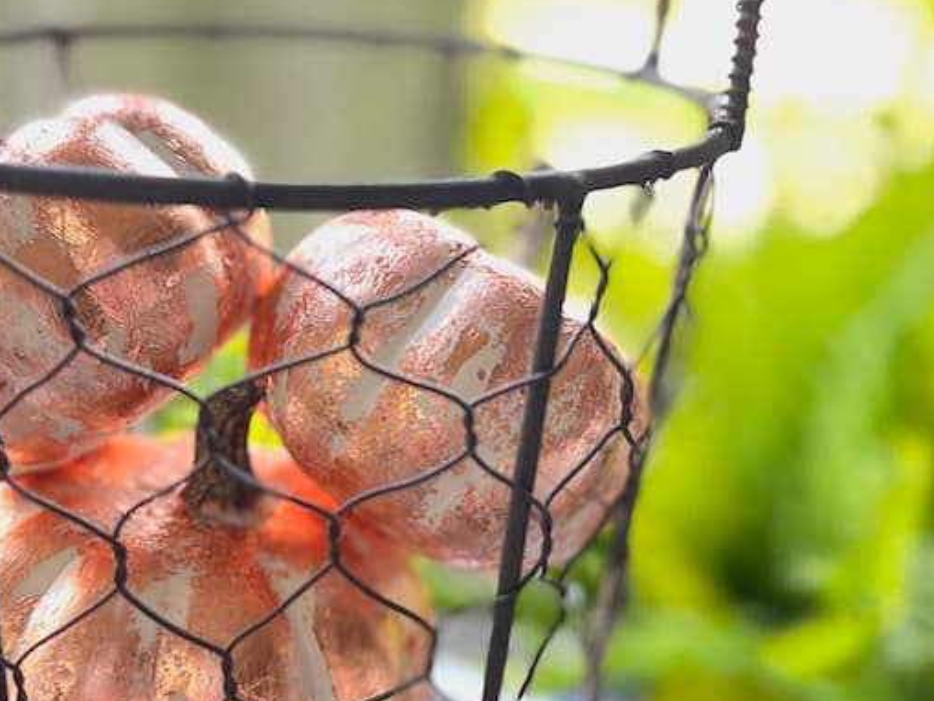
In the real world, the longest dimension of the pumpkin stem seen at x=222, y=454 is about 2.4 cm.
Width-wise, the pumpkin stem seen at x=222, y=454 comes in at 1.0 cm.
